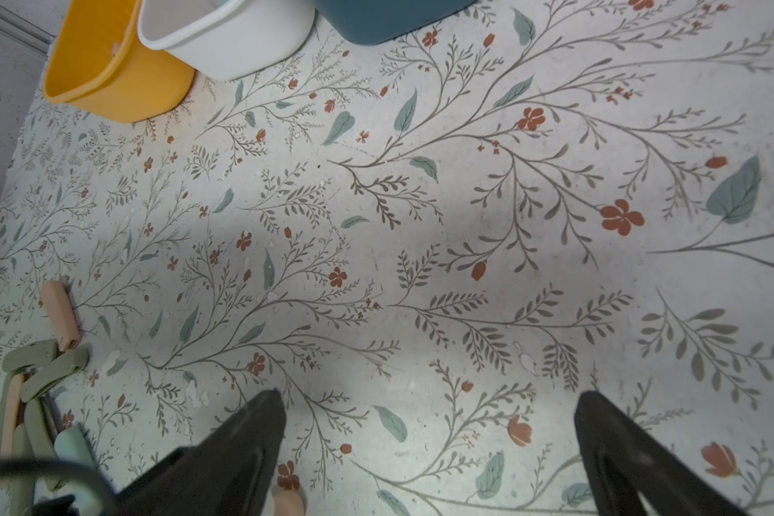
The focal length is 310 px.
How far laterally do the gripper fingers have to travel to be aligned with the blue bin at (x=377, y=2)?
left: 1.5 inches

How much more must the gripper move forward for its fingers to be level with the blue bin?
~7.7 inches

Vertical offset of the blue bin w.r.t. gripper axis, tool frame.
up: 5.0 inches

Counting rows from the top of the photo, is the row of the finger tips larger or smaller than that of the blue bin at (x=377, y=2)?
larger

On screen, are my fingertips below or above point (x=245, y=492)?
above

